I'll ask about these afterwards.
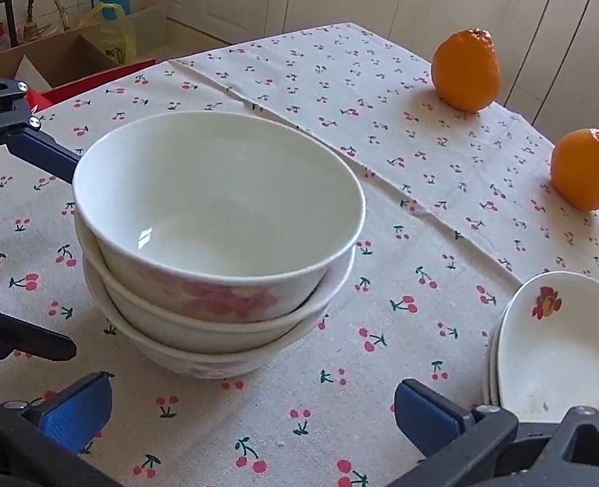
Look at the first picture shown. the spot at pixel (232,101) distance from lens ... 0.372 m.
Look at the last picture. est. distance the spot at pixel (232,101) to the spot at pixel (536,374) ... 0.319 m.
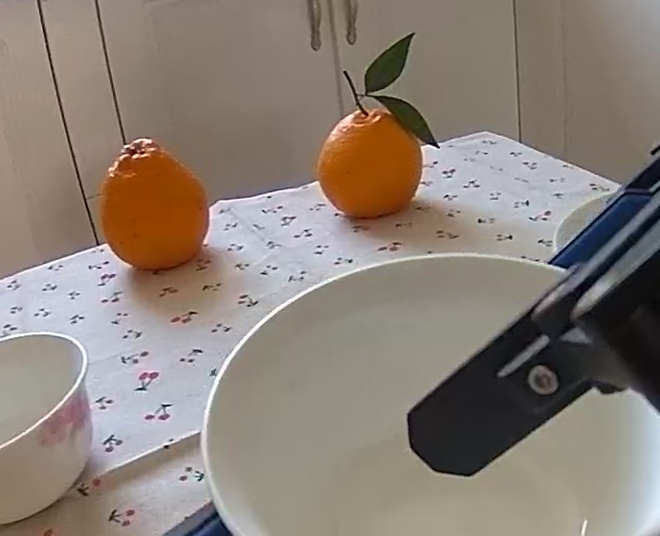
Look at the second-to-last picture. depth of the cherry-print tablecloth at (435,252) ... 0.293 m.
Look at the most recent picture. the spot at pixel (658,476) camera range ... 0.129 m.
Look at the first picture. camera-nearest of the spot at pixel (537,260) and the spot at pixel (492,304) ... The spot at pixel (492,304).
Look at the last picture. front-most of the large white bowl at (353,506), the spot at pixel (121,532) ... The large white bowl at (353,506).
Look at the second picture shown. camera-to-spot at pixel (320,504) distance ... 0.163 m.
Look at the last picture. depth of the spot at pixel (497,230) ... 0.506 m.
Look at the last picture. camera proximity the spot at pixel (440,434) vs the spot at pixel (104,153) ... The spot at pixel (440,434).
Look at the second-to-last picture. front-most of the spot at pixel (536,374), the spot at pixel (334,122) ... The spot at pixel (536,374).
